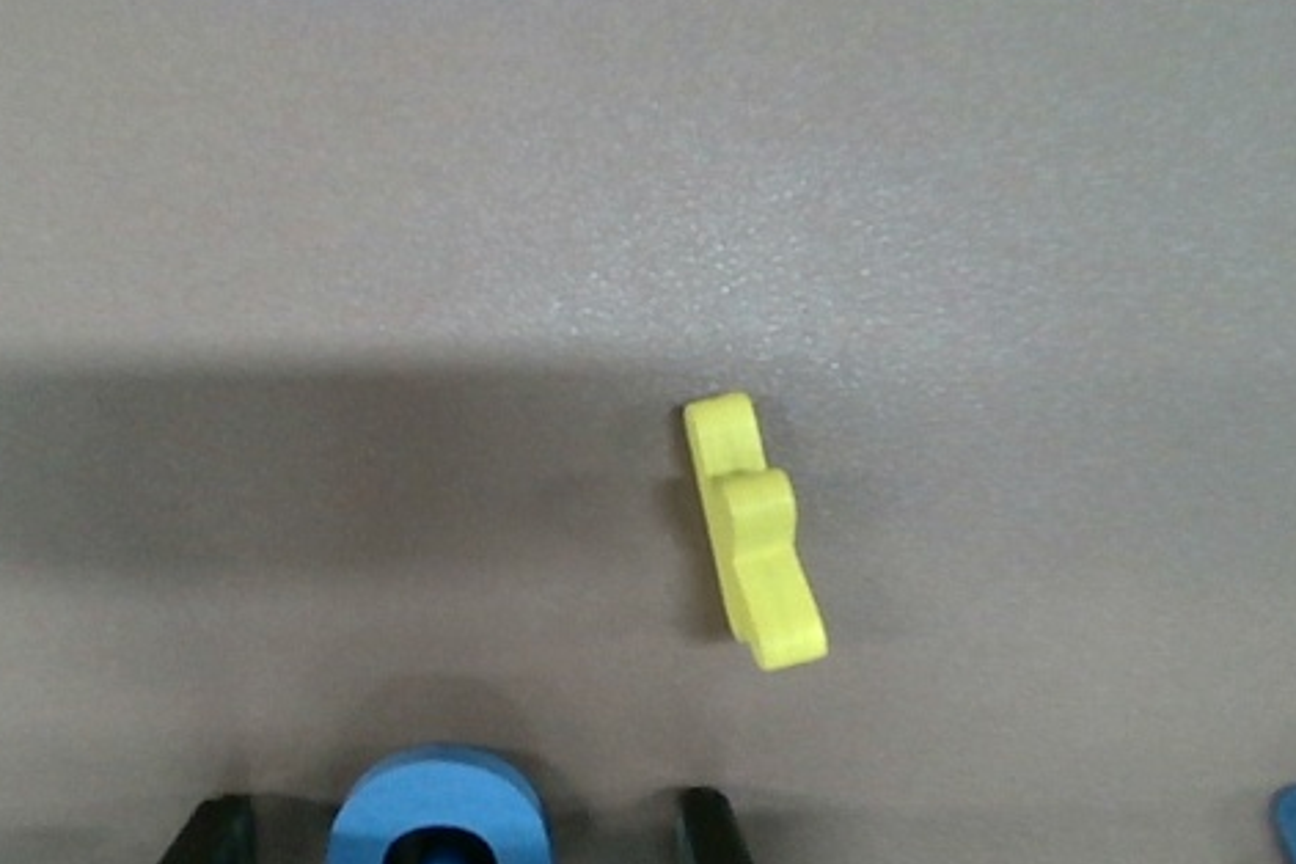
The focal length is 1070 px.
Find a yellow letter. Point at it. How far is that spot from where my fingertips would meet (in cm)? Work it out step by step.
Where the fingertips would meet: at (467, 837), depth ~ 16.4 cm
Yellow letter: at (755, 526), depth ~ 13.1 cm
Forward = object depth - fingertip depth = 13.1 - 16.4 = -3.3 cm
Right of the fingertips ~ 3.8 cm
Down from the fingertips ~ -5.0 cm
Total distance = sqrt(forward**2 + right**2 + down**2) = sqrt((-3.3)**2 + 3.8**2 + (-5.0)**2) = 7.1 cm
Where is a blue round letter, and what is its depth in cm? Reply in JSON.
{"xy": [441, 859], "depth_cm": 14.5}
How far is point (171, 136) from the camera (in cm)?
14.3
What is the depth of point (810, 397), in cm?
14.7
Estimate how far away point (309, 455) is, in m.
0.147
